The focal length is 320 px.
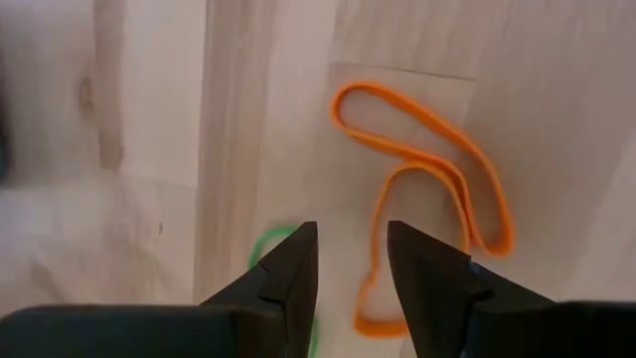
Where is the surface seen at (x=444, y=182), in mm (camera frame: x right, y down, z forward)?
(42, 0, 108)

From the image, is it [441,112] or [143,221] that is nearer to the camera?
[441,112]

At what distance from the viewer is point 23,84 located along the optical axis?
5.41 inches

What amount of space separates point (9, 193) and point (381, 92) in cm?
18.2

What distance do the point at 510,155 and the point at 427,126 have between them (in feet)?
0.091

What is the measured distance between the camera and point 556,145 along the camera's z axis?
3.93 inches

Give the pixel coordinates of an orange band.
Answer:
(427, 189)

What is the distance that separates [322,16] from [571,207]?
0.336 ft

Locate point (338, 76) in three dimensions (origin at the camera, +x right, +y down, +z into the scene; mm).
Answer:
(6, -36, 109)

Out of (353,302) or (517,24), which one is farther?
(353,302)

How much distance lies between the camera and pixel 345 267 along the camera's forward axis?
12.6 centimetres

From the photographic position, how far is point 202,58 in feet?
0.386

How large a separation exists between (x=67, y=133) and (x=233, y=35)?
9.0 cm

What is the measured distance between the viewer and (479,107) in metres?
0.102

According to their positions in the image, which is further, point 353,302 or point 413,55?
point 353,302

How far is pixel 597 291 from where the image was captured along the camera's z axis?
0.108m

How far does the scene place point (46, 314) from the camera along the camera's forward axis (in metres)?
0.035

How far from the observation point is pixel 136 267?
0.150 meters
